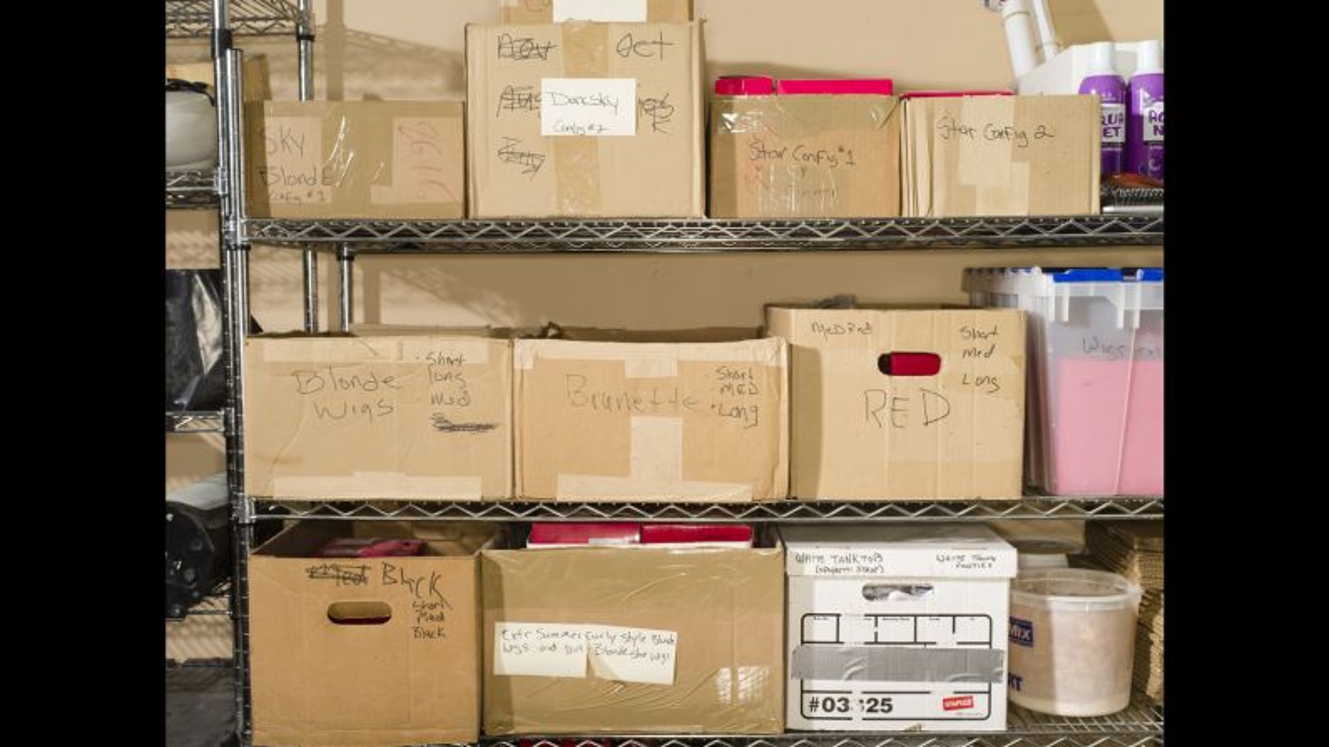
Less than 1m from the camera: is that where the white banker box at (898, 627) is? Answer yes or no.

No

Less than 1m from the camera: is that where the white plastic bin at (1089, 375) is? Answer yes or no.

No

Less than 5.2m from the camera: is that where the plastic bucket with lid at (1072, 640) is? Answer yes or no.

Yes

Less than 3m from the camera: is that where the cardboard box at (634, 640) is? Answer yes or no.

Yes

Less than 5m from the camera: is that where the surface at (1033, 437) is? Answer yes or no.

Yes

